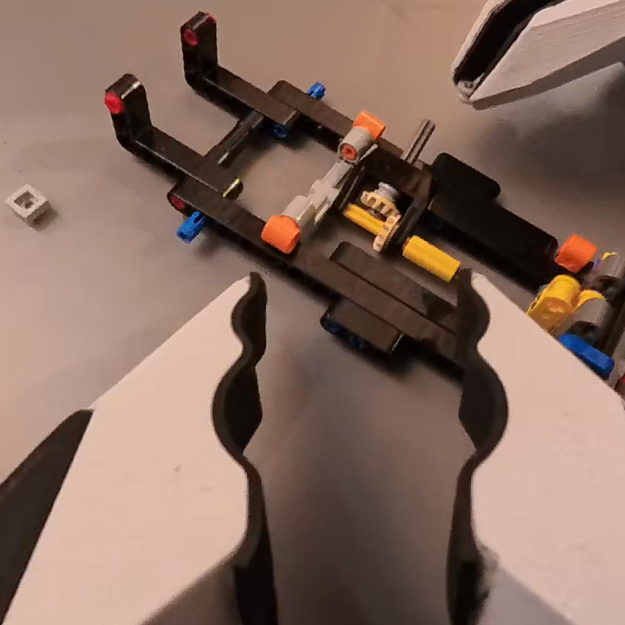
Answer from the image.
Q: Measure the surface at (619,22) to the lego chassis at (382,215), straight line.
A: about 3.1 inches
Q: Find the depth of the surface at (494,34).
A: about 6.8 inches
Q: The lego chassis at (382,215) is how far from the camera?
A: about 7.1 inches
Q: Find the distance between the surface at (318,487) and the surface at (241,232).
A: about 2.8 inches
Q: How far away does the surface at (609,345) sit from the point where this was shot?
A: about 5.9 inches
